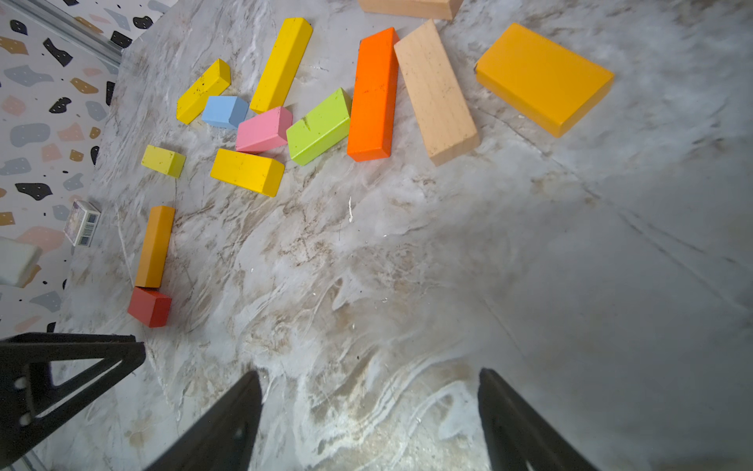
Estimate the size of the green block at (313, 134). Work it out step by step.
Physical span ~ 6.2 cm
Opposite edges: (290, 153), (350, 105)
Apparent span = sqrt((350 - 290)**2 + (153 - 105)**2) = 77 px
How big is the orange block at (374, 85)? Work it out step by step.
Physical span ~ 9.1 cm
Opposite edges: (368, 160), (379, 32)
Apparent span = sqrt((379 - 368)**2 + (160 - 32)**2) = 128 px
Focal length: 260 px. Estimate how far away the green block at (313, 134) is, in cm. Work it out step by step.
Depth = focal length * physical span / apparent span = 260 * 6.2 / 77 = 20.9 cm
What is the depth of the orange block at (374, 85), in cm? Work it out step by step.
Depth = focal length * physical span / apparent span = 260 * 9.1 / 128 = 18.5 cm
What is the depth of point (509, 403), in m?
0.076
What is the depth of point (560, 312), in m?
0.125
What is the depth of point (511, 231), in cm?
14.1
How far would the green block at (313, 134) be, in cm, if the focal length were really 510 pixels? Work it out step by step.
Depth = focal length * physical span / apparent span = 510 * 6.2 / 77 = 41.1 cm
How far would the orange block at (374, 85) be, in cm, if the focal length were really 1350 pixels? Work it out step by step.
Depth = focal length * physical span / apparent span = 1350 * 9.1 / 128 = 96.0 cm
